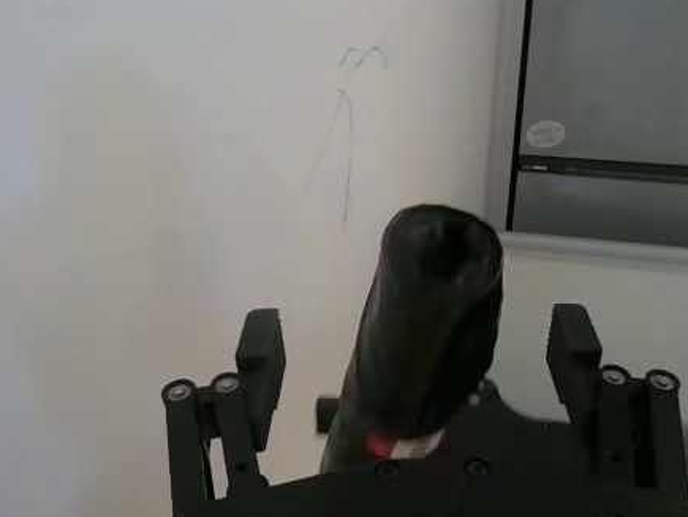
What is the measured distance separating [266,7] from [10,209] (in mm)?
247

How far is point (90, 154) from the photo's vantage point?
272mm

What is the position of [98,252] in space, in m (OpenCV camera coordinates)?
(-0.106, -0.003, 0.279)

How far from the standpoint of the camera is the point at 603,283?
105.1cm

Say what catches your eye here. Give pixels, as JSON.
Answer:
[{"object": "roll", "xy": [430, 321]}]

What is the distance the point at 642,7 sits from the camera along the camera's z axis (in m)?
1.321

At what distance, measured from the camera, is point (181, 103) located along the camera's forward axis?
33.6 cm

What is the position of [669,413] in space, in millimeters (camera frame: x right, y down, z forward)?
(82, 39, 149)

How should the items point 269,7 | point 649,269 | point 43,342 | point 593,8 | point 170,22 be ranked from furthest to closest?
point 593,8, point 649,269, point 269,7, point 170,22, point 43,342

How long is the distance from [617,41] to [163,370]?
136.0cm

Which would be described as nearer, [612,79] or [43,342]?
[43,342]

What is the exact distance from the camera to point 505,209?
145.4cm

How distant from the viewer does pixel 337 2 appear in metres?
0.530

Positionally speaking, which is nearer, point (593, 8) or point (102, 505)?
point (102, 505)

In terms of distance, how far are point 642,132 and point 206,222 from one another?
1294mm

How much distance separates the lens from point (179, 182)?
1.106 ft

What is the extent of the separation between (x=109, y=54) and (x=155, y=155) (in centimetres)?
5.2

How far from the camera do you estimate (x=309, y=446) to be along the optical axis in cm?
54.1
